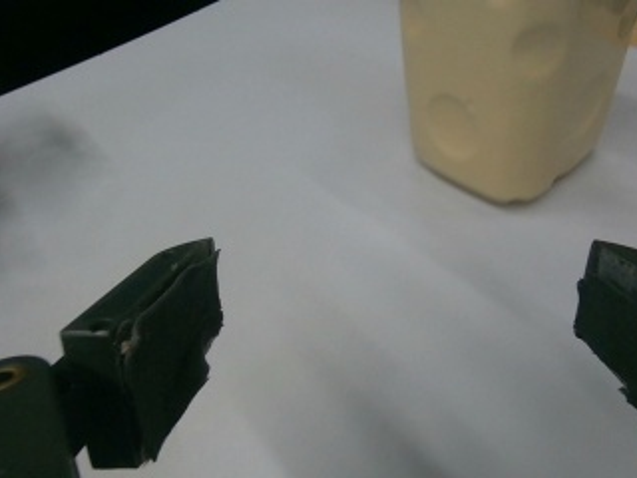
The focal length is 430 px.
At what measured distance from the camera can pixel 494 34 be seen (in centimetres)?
15.3

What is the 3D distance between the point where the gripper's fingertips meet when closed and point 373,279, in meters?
0.094

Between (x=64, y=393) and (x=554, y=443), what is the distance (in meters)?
0.145

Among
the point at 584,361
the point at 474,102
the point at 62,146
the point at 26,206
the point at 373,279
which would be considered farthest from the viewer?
the point at 62,146

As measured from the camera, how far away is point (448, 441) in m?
0.148

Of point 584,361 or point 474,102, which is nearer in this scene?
point 584,361

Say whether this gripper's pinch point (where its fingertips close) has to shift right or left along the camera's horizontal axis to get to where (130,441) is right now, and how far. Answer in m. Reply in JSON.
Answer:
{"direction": "left", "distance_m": 0.046}

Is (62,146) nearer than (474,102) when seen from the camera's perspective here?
No

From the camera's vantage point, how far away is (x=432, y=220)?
220mm

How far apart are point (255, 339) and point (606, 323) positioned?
0.483 ft

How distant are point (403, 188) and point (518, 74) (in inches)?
3.72

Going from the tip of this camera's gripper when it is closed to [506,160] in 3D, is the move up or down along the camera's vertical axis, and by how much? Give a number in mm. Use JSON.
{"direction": "up", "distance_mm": 42}

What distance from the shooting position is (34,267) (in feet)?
0.880

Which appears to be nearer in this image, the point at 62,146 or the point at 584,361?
the point at 584,361

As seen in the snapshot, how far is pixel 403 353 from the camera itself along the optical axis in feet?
0.575

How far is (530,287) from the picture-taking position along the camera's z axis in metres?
0.181

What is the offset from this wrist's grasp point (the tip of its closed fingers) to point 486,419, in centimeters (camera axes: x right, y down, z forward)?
(4.2, 5.8, 3.9)

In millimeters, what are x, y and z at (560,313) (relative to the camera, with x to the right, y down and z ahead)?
(99, 31, 170)

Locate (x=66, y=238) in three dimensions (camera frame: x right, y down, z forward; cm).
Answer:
(-15.5, -0.1, 28.1)

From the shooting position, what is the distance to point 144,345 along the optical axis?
67 millimetres

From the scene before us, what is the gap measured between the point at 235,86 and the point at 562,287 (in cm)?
30.1

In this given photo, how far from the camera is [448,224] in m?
0.216

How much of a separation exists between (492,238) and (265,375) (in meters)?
0.122

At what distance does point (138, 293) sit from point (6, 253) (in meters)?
0.268

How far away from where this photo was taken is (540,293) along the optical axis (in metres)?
0.178

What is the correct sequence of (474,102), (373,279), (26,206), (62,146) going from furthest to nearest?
1. (62,146)
2. (26,206)
3. (373,279)
4. (474,102)

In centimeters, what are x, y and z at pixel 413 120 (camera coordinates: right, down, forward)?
(5.0, -6.2, 22.3)
